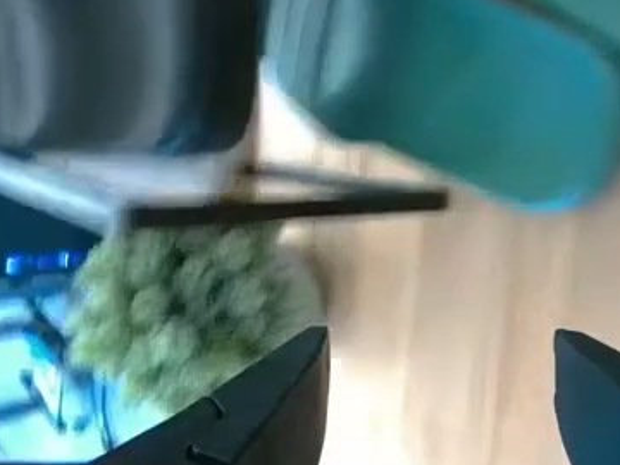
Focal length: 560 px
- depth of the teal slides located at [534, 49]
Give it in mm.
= 250
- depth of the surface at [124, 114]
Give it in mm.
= 202
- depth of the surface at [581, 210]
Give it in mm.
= 245
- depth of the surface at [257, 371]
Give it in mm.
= 86
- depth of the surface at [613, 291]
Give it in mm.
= 235
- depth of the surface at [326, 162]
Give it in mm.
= 382
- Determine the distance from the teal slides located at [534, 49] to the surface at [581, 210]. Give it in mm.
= 79
